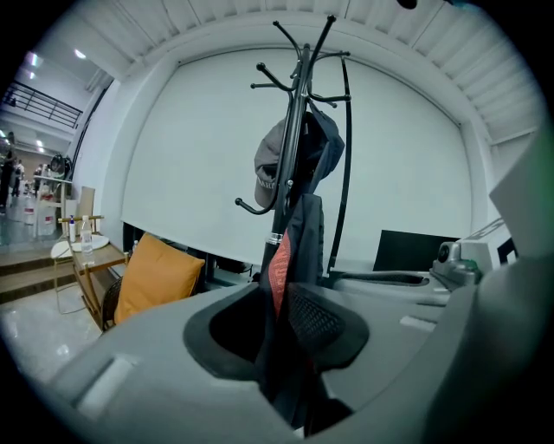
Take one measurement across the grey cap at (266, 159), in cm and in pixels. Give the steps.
True size ≈ 23.9 cm
Opposite edges: (258, 204), (272, 127)
Size in the image = √((272 − 258)² + (204 − 127)²) = 78 px
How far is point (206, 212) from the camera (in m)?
0.68
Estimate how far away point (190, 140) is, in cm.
69.9
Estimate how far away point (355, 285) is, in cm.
9.7
